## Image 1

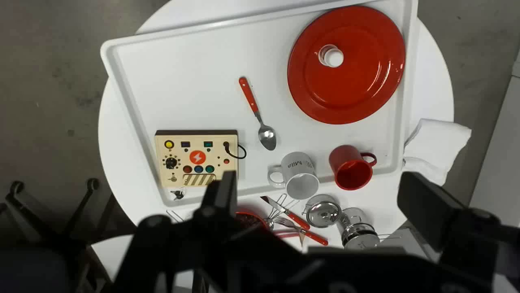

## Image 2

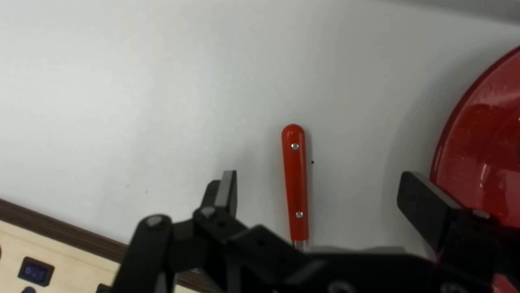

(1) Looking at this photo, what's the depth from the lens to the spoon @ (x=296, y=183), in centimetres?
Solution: roughly 22.0 centimeters
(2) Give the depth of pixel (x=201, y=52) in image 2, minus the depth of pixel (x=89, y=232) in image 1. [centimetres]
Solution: -166.2 centimeters
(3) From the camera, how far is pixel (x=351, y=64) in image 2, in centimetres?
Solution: roughly 23.2 centimeters
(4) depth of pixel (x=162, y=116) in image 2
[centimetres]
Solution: roughly 23.4 centimeters
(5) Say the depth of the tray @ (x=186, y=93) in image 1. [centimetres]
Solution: roughly 68.2 centimeters
